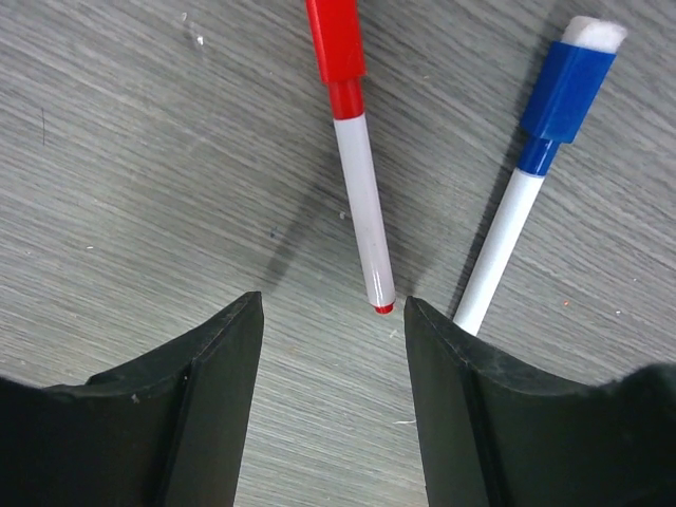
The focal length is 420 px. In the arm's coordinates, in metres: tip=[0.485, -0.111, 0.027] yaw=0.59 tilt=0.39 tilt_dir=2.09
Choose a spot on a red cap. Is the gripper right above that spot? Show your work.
Red cap: at (334, 18)
Where the gripper would land: (331, 292)
Error right in the picture ≈ 0.000 m
Error up in the picture ≈ 0.089 m
Picture right, in the arm's axes = (cos(yaw), sin(yaw)) = (cos(0.59), sin(0.59)) = (0.831, 0.556)
Picture up, in the arm's axes = (-sin(yaw), cos(yaw)) = (-0.556, 0.831)
Move = error right · picture right + error up · picture up = 0.000 · (0.831, 0.556) + 0.089 · (-0.556, 0.831) = (-0.049, 0.074) m
Target = tip + move = (0.485, -0.111) + (-0.049, 0.074) = (0.436, -0.037) m
Length of the move = √((-0.049)² + 0.074²) = 0.089 m
Lined up (within 0.02 m)? 0.089 ≥ 0.02, so no
